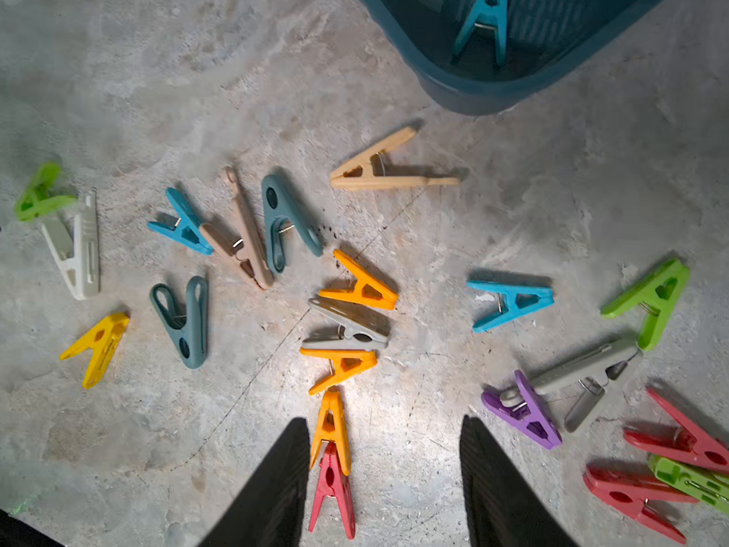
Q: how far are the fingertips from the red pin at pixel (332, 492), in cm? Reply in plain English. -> The straight-line distance between the gripper tips and the red pin at pixel (332, 492) is 15.5 cm.
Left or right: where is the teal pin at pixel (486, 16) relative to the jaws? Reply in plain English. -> To reach the teal pin at pixel (486, 16), the hand has to go right.
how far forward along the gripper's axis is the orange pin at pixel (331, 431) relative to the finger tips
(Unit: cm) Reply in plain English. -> In the pointing direction, the distance still to close between the jaws and the orange pin at pixel (331, 431) is 8.2 cm.
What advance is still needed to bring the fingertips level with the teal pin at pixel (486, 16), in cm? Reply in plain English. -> In the pointing direction, the distance still to close between the jaws and the teal pin at pixel (486, 16) is 16.7 cm.
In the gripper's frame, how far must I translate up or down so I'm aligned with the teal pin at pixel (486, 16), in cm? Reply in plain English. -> The TCP, moving up or down in the gripper's own frame to center on the teal pin at pixel (486, 16), needs to go 11.4 cm up.
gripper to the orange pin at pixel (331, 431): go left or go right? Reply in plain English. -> The lateral correction needed for the orange pin at pixel (331, 431) is to the left.
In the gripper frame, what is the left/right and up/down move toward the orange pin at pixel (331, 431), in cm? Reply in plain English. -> The in-plane displacement from the gripper axis to the orange pin at pixel (331, 431) amounts to 2.9 cm left and 10.9 cm down.
